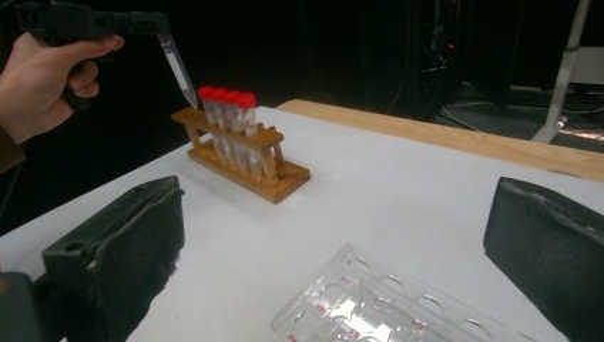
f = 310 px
(1) Work out how far pixel (566, 60) is from the camera's viewpoint.
A. 205.8 cm B. 126.4 cm
Solution: B
(2) Estimate depth: the rack near (245, 161).
A. 16.4 cm B. 42.5 cm C. 26.4 cm D. 68.5 cm
Solution: B
(3) Estimate the camera's range to pixel (103, 157).
A. 92.9 cm B. 177.1 cm
Solution: A
(4) Range to the tube near (177, 70)?
A. 90.8 cm B. 40.5 cm C. 136.0 cm D. 60.7 cm
Solution: B
(5) Distance from camera to pixel (250, 126): does it exceed 28 cm?
A. No B. Yes
Solution: B
(6) Of pixel (221, 126) and pixel (365, 282), which lies nearer to the camera?
A. pixel (221, 126) B. pixel (365, 282)
Solution: B
(7) Pixel (584, 133): more than 97 cm from the lens or not?
A. No B. Yes
Solution: B
